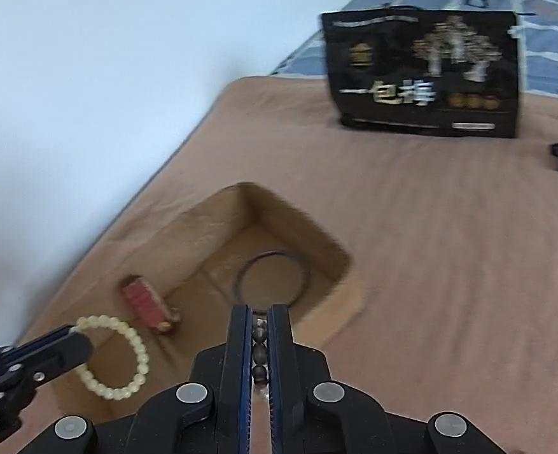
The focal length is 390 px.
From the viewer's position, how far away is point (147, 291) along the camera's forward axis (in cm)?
32.8

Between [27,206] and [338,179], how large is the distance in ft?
1.251

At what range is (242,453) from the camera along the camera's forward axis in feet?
0.224

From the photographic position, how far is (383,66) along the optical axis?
0.414m

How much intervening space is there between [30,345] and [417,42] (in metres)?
0.446

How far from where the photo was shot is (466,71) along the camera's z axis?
372mm

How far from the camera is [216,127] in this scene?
0.587 meters

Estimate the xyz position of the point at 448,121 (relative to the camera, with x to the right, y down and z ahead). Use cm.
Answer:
(19.8, -12.1, 41.4)

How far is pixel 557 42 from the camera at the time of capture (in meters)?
0.531

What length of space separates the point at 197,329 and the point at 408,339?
188mm

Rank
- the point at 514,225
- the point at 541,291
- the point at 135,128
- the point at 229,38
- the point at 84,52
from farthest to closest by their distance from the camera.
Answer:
the point at 229,38 → the point at 135,128 → the point at 84,52 → the point at 514,225 → the point at 541,291

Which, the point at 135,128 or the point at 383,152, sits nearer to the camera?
the point at 383,152

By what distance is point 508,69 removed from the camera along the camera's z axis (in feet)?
1.135

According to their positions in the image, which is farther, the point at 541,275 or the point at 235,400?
the point at 541,275

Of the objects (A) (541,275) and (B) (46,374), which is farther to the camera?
(A) (541,275)

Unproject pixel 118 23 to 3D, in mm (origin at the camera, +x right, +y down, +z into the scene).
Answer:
(-217, -278, 453)

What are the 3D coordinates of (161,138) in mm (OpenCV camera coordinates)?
(-177, -133, 563)

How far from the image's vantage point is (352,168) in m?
0.443

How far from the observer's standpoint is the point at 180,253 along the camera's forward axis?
0.385 m

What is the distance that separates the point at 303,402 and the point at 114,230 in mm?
469

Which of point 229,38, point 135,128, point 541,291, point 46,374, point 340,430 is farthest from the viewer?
point 229,38

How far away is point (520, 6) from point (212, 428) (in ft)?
3.194

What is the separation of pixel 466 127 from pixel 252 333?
403mm
